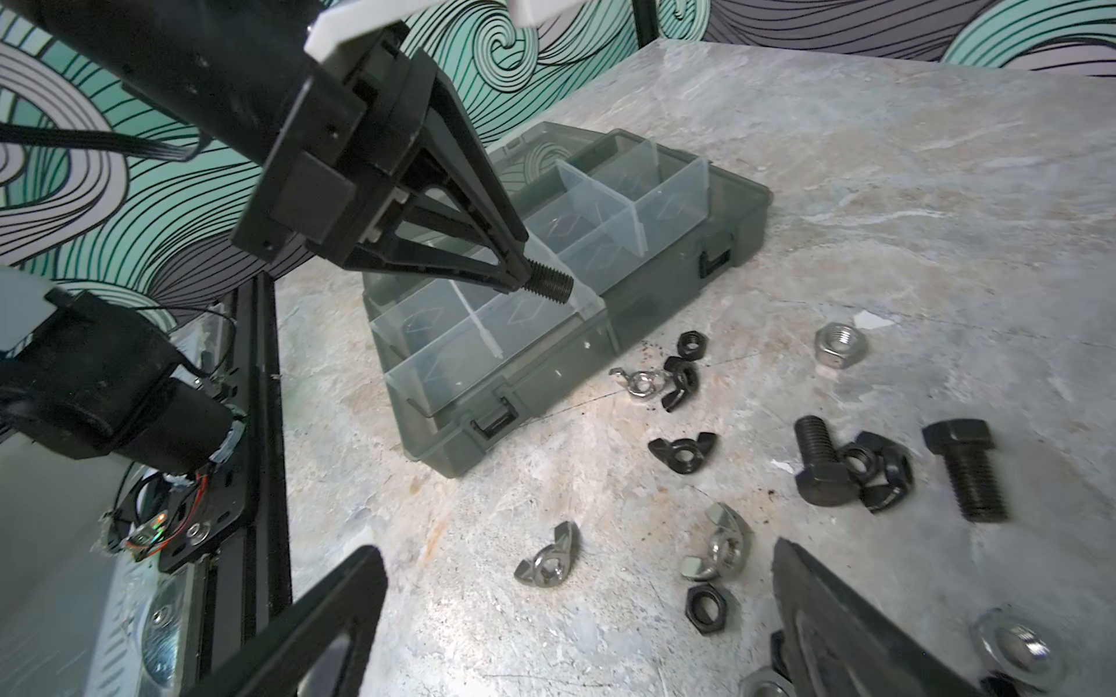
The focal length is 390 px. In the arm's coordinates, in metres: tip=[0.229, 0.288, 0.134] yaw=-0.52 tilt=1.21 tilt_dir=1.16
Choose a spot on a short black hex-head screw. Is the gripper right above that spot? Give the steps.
Short black hex-head screw: pixel (959, 439)
Spot straight below the gripper: (642, 641)
Error right in the image ≈ 0.157 m
Error up in the image ≈ 0.062 m
Image right, in the arm's axes = (cos(yaw), sin(yaw)) = (cos(-0.52), sin(-0.52)) = (0.868, -0.497)
Image up, in the arm's axes = (-sin(yaw), cos(yaw)) = (0.497, 0.868)
Move = error right × image right + error up × image up = 0.157 × (0.868, -0.497) + 0.062 × (0.497, 0.868) = (0.167, -0.024) m
Target = tip + move = (0.229, 0.288) + (0.167, -0.024) = (0.396, 0.264) m
Distance to move = √(0.167² + (-0.024)²) = 0.169 m
Lined up (within 0.02 m)? 0.169 ≥ 0.02, so no
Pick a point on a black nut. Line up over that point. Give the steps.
Black nut: pixel (699, 618)
Spot straight below the gripper: (642, 641)
Error right in the image ≈ 0.028 m
Error up in the image ≈ 0.007 m
Image right, in the arm's axes = (cos(yaw), sin(yaw)) = (cos(-0.52), sin(-0.52)) = (0.868, -0.497)
Image up, in the arm's axes = (-sin(yaw), cos(yaw)) = (0.497, 0.868)
Move = error right × image right + error up × image up = 0.028 × (0.868, -0.497) + 0.007 × (0.497, 0.868) = (0.028, -0.008) m
Target = tip + move = (0.229, 0.288) + (0.028, -0.008) = (0.257, 0.280) m
Distance to move = √(0.028² + (-0.008)²) = 0.029 m
Lined up before moving (within 0.02 m)? 0.029 ≥ 0.02, so no
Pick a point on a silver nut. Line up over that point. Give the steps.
Silver nut: pixel (839, 340)
Spot straight below the gripper: (642, 641)
Error right in the image ≈ 0.141 m
Error up in the image ≈ 0.137 m
Image right, in the arm's axes = (cos(yaw), sin(yaw)) = (cos(-0.52), sin(-0.52)) = (0.868, -0.497)
Image up, in the arm's axes = (-sin(yaw), cos(yaw)) = (0.497, 0.868)
Move = error right × image right + error up × image up = 0.141 × (0.868, -0.497) + 0.137 × (0.497, 0.868) = (0.190, 0.049) m
Target = tip + move = (0.229, 0.288) + (0.190, 0.049) = (0.419, 0.337) m
Distance to move = √(0.190² + 0.049²) = 0.196 m
Lined up before moving (within 0.02 m)? 0.196 ≥ 0.02, so no
